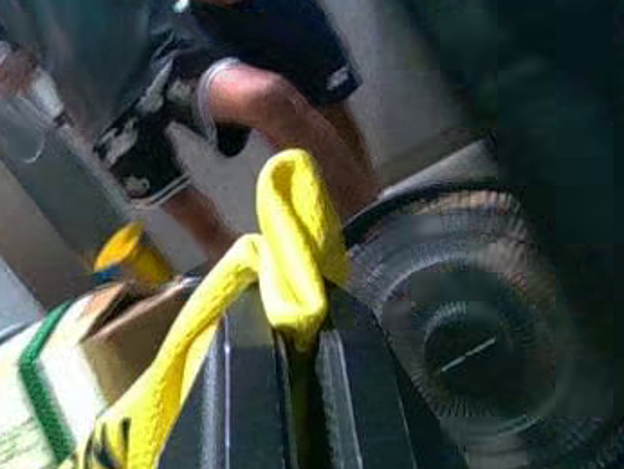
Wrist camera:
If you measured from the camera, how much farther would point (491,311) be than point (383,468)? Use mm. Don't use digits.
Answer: six hundred fourteen millimetres
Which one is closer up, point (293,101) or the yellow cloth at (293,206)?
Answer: the yellow cloth at (293,206)
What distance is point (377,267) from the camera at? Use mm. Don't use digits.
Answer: seven hundred four millimetres
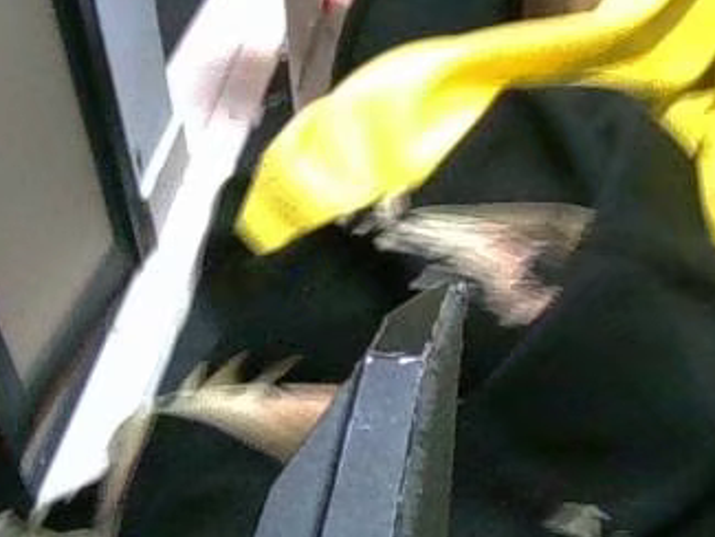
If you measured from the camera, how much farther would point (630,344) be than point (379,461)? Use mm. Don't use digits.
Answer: one hundred two millimetres
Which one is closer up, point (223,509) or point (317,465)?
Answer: point (317,465)
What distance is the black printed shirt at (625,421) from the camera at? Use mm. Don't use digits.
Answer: one hundred seventy-seven millimetres
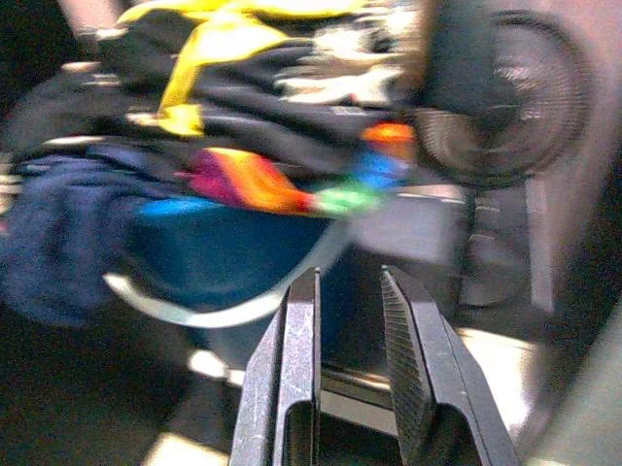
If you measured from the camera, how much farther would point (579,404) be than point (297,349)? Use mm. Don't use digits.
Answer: four hundred fifty-six millimetres
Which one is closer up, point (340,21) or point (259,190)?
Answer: point (259,190)
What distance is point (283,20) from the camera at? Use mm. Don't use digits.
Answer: three hundred sixty-one millimetres
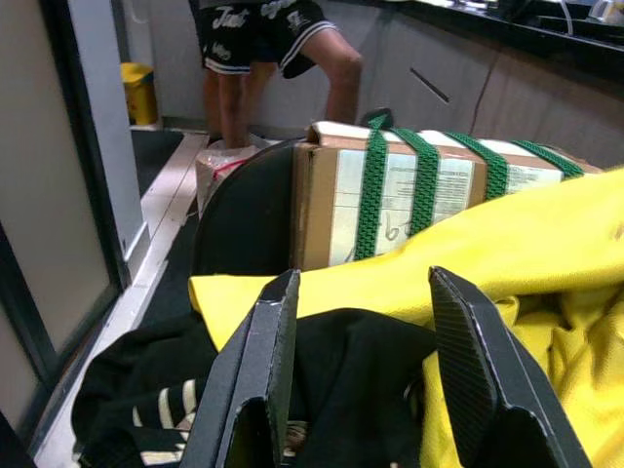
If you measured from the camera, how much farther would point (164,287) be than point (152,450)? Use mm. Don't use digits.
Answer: nine hundred thirty-five millimetres
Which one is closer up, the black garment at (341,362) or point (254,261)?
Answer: the black garment at (341,362)
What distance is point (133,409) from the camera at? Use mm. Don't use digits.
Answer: one hundred sixty-three millimetres
